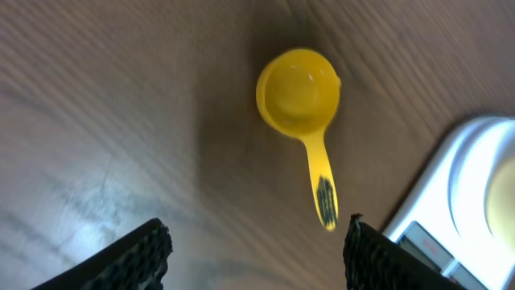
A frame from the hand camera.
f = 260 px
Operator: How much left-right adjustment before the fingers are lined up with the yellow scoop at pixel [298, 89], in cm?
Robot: Right 3.2 cm.
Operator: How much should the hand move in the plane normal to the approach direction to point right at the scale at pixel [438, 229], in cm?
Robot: Right 16.9 cm, then down 10.6 cm.
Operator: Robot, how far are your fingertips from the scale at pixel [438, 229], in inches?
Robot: Approximately 9.1 in.
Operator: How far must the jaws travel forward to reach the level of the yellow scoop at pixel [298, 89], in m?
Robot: Approximately 0.143 m.
